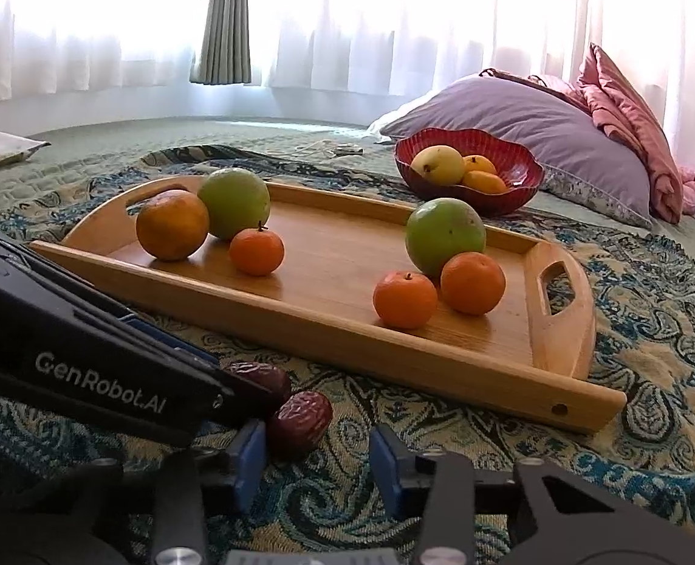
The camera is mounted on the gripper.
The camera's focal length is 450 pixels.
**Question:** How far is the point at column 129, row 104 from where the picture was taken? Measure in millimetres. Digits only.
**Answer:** 1441

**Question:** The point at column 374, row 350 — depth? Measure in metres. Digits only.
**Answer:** 0.208

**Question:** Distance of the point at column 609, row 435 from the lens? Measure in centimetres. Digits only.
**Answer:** 19.1

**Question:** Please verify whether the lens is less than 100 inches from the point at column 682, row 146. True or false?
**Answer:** true

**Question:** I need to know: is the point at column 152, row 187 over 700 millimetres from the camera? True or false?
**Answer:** false

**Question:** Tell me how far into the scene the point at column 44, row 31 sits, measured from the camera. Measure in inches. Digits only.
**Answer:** 37.8

